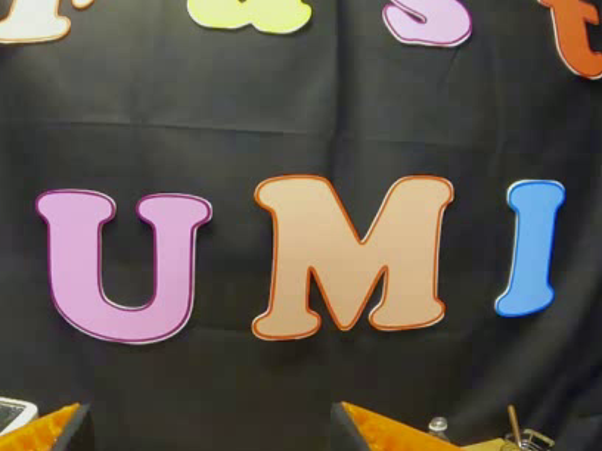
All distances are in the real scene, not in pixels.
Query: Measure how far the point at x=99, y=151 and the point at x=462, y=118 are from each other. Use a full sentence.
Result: Going straight from the point at x=99, y=151 to the point at x=462, y=118 covers 0.626 m.
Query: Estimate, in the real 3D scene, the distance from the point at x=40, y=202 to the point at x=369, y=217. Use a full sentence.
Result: In the real scene, the point at x=40, y=202 and the point at x=369, y=217 are separated by 0.544 m, point to point.
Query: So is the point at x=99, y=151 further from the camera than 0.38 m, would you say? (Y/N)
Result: Y.
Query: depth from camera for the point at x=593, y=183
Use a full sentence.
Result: Looking through the camera, the point at x=593, y=183 is about 0.840 m away.
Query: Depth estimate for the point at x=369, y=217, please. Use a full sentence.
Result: Relative to the camera, the point at x=369, y=217 sits at a depth of 0.762 m.
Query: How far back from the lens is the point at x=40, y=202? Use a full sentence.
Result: From the lens, the point at x=40, y=202 is about 0.690 m away.
